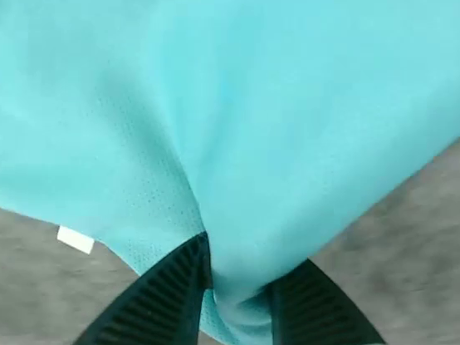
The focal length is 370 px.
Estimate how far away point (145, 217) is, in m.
0.15
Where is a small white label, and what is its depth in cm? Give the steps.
Pixel: (75, 239)
Opposite edges: (57, 231), (92, 247)
Apparent size = √((92 - 57)² + (247 - 231)²) = 38 px
True size ≈ 1.8 cm
Distance from the camera = focal length · true size / apparent size = 370 · 1.8 / 38 = 17.5 cm
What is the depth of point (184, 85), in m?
0.13
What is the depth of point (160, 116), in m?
0.13
